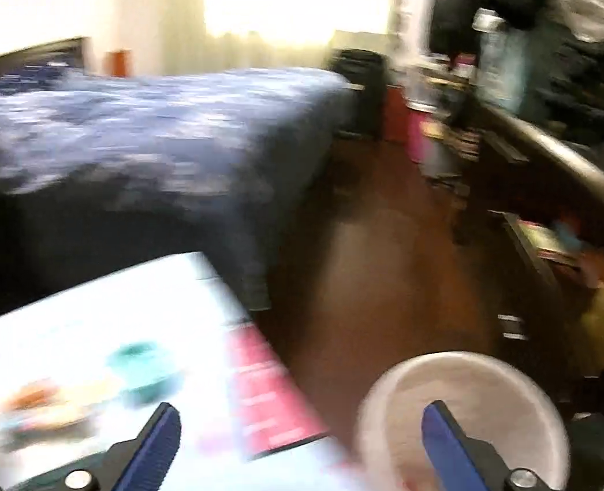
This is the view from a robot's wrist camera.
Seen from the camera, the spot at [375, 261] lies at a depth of 128 cm.
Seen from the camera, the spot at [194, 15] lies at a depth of 268 cm.
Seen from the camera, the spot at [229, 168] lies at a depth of 55 cm.
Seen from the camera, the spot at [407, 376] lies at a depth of 35 cm.
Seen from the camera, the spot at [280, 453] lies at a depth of 18 cm.
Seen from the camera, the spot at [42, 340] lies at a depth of 25 cm.
